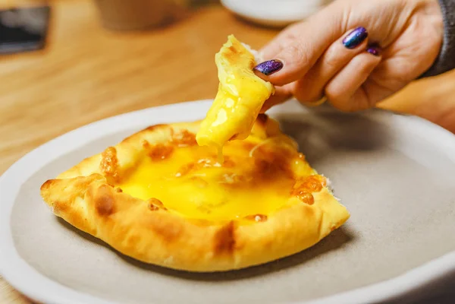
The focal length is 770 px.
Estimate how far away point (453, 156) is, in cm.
51.3
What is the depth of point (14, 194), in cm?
49.3
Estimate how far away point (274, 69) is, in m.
0.50
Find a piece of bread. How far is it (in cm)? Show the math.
Position in the image: (198, 198)
Edge pixels: (41, 194), (346, 210)
Apparent size = √((346 - 41)² + (210 - 194)²) = 305 px
True size ≈ 18.5 cm
Distance from the camera = focal length × true size / apparent size = 770 × 18.5 / 305 = 46.7 cm
